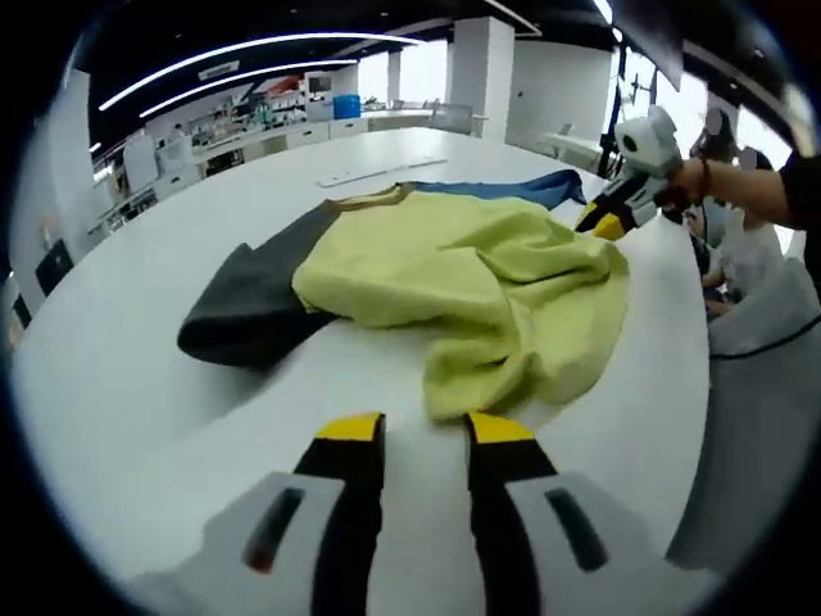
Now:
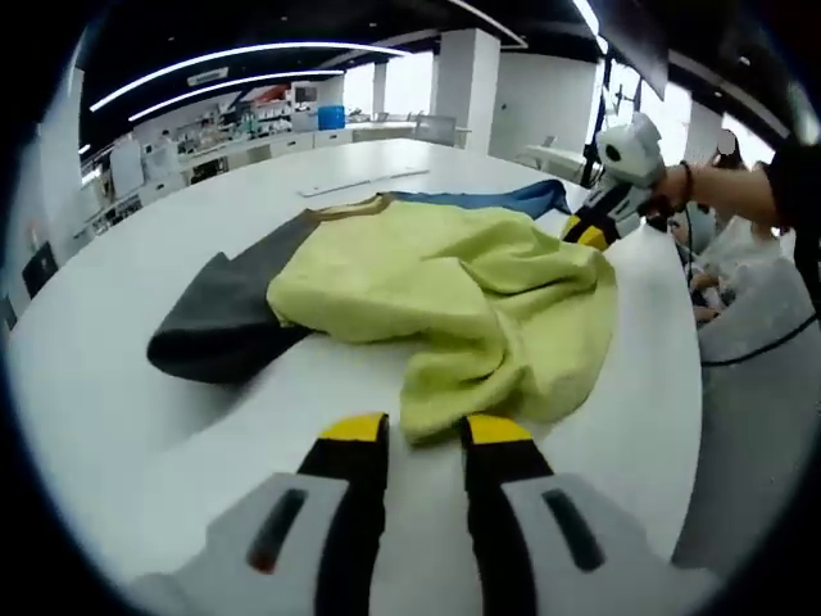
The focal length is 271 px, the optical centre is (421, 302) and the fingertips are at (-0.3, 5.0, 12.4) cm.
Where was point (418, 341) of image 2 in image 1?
[436, 326]
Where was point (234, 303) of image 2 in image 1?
[259, 291]
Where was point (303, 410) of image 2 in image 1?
[327, 392]
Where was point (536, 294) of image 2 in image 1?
[549, 283]
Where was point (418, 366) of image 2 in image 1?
[437, 350]
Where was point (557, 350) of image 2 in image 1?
[568, 338]
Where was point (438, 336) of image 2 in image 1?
[455, 322]
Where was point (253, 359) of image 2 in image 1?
[279, 344]
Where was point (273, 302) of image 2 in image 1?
[299, 289]
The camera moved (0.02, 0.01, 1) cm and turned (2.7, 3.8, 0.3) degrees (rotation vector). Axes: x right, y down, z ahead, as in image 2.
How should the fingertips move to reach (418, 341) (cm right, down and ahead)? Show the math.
Match in image 1: (436, 326)
Lens distortion: small
Corrected for the turn = (436, 326) rotated by (-2.7, -3.8, -0.3) degrees = (418, 339)
Parallax in y = 339 - 341 = -2 px, too small to triangulate
Depth by eye ≈ 17.4 cm
Right of the camera = (x - centre x) × depth / focal length = (418 - 421) × 17.4 / 271 = -0.2 cm
Down from the camera = (y - centre y) × depth / focal length = (341 - 302) × 17.4 / 271 = 2.5 cm
Offset = (right, down, depth) - fingertips = (-0.2, 2.5, 17.4) - (-0.3, 5.0, 12.4) = (0.1, -2.5, 5.0) cm
Between the fingers? no
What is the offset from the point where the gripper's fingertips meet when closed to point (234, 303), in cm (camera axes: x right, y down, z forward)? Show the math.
Match in image 1: (259, 291)
Lens distortion: too large to triangulate
Depth by eye ≈ 15.8 cm
Right of the camera ≈ -13.2 cm
Down from the camera ≈ 0.1 cm
Offset = (right, down, depth) - fingertips = (-13.2, 0.1, 15.8) - (-0.3, 5.0, 12.4) = (-12.9, -4.9, 3.4) cm
Between the fingers? no
